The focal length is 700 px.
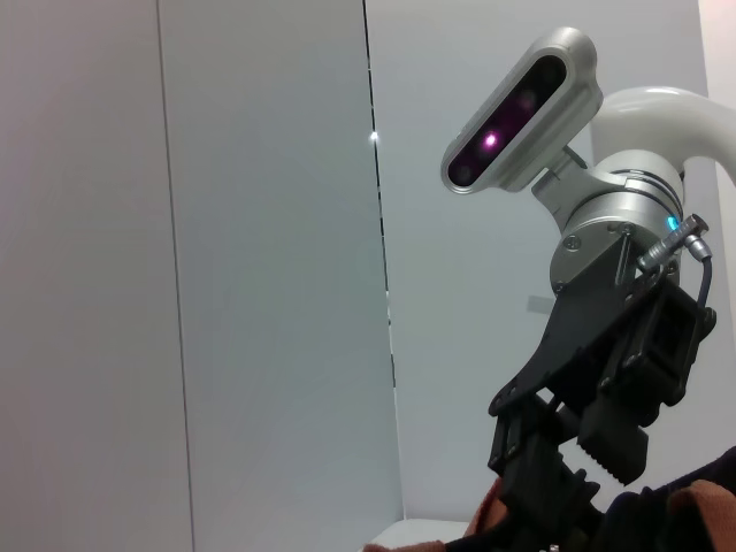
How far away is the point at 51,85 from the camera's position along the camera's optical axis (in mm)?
484

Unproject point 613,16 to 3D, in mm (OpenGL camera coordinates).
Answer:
(288, 299, -805)

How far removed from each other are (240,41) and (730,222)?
555 mm

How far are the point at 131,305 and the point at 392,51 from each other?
1.757 ft

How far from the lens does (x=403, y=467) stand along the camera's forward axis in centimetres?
91.5

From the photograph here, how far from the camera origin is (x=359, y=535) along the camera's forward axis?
2.628 feet

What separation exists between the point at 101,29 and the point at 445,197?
47.5 centimetres

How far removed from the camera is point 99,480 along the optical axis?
489 millimetres

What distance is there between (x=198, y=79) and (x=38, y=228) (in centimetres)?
21.9

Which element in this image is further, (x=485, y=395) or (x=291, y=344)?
(x=485, y=395)

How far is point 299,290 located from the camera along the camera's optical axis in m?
0.73

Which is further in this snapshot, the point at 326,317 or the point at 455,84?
the point at 455,84

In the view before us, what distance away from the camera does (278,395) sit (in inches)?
26.87

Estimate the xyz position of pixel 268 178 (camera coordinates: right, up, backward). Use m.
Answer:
(-0.091, 0.100, -0.698)

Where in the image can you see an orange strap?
(490,518)

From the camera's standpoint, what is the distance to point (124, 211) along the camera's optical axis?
0.53 meters

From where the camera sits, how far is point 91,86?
20.23 inches
